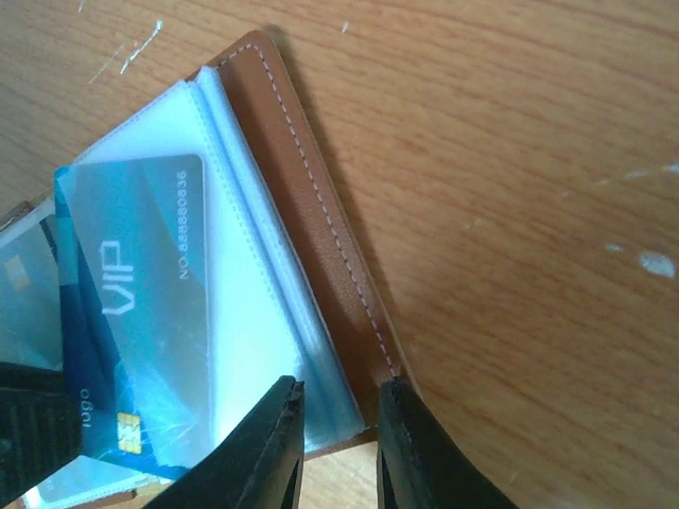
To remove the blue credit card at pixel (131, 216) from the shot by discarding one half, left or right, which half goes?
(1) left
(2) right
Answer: 1
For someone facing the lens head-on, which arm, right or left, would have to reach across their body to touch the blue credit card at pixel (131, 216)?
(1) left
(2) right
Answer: 1
